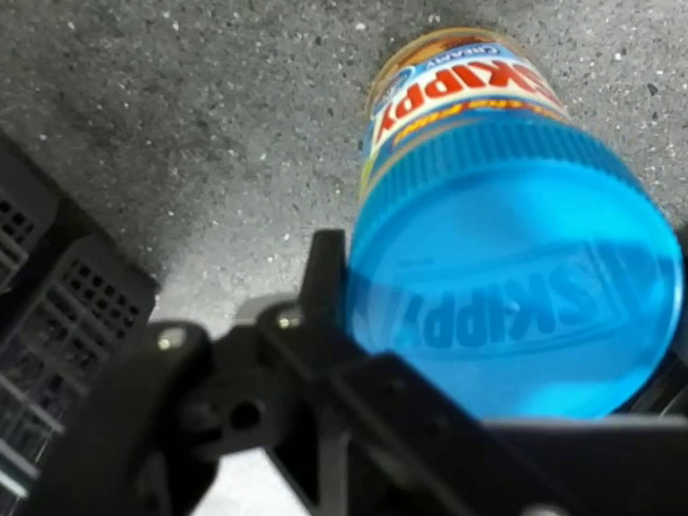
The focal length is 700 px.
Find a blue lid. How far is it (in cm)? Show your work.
Location: (516, 287)
Edge pixels: (379, 181), (662, 356)
Span in pixels = sqrt((662 - 379)^2 + (356 - 181)^2) = 333 px
Physical span: about 7.2 cm
Depth = focal length * physical span / span in pixels = 700 * 7.2 / 333 = 15.1 cm
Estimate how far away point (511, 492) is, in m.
0.073
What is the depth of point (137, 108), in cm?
28.7
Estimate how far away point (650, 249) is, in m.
0.145
